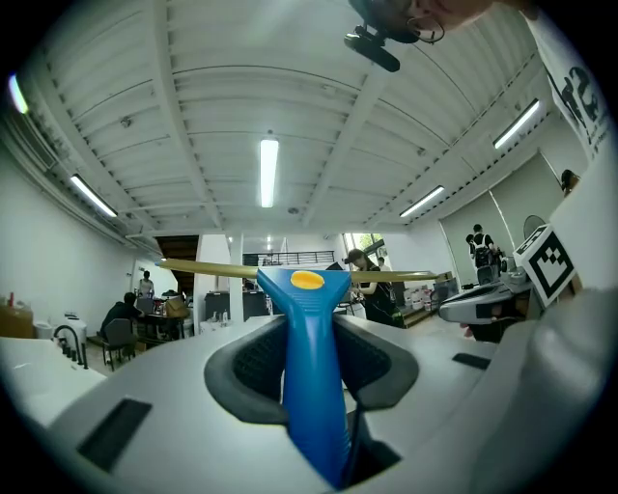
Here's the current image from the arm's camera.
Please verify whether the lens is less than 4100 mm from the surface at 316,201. yes
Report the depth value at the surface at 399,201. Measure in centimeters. Approximately 322.7 cm.
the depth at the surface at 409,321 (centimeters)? Depth: 297.9 cm.
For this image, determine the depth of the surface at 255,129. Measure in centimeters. About 146.3 cm.
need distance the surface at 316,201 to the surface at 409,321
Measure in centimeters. Around 368.7 cm, point to point.
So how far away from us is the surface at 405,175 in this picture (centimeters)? 244.6 cm from the camera.
